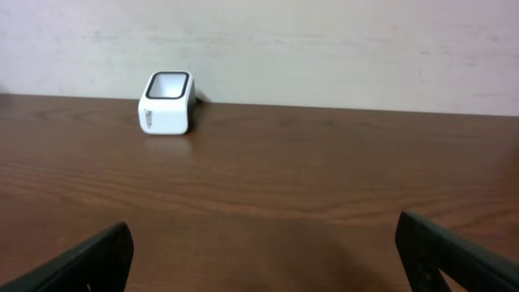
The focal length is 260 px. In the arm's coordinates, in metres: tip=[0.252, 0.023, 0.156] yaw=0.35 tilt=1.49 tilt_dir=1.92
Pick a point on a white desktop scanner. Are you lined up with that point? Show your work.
White desktop scanner: at (168, 100)
Going straight down, the gripper lands: below the picture
Gap right in the picture ≈ -0.161 m
Gap up in the picture ≈ 0.379 m
Picture right, in the arm's axes = (cos(yaw), sin(yaw)) = (cos(0.35), sin(0.35)) = (0.939, 0.343)
Picture up, in the arm's axes = (-sin(yaw), cos(yaw)) = (-0.343, 0.939)
Move = gap right × picture right + gap up × picture up = -0.161 × (0.939, 0.343) + 0.379 × (-0.343, 0.939) = (-0.281, 0.301) m
Goal = tip + move = (0.252, 0.023) + (-0.281, 0.301) = (-0.029, 0.324) m
Length of the move = √((-0.281)² + 0.301²) = 0.412 m
Lined up (within 0.02 m)? 0.412 ≥ 0.02, so no
